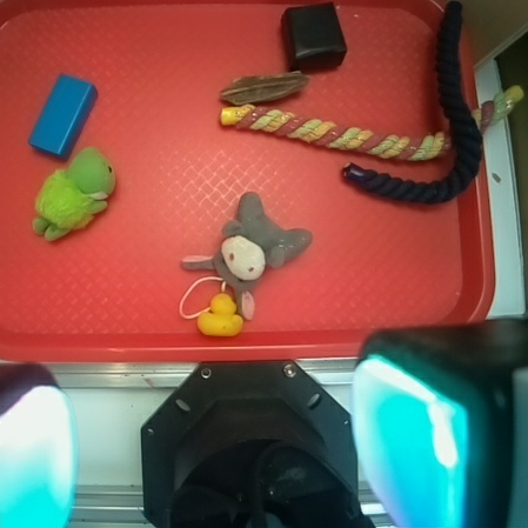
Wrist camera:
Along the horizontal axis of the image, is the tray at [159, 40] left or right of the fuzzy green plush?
Right
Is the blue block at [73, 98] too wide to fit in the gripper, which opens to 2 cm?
Yep
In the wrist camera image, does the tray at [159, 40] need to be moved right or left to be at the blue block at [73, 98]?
Left
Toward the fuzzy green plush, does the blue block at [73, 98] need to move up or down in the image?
Down
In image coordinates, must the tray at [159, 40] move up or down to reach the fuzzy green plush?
Down
